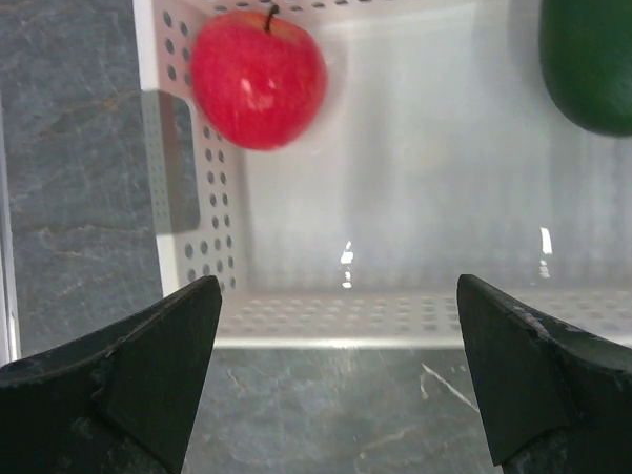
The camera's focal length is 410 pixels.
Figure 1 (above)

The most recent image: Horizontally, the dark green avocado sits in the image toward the right.
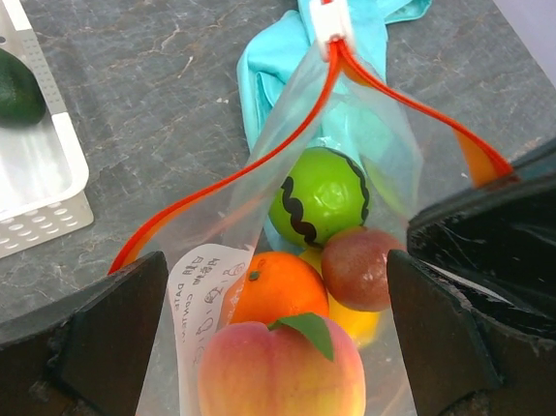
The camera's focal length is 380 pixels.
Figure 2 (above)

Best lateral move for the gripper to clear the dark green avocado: right.
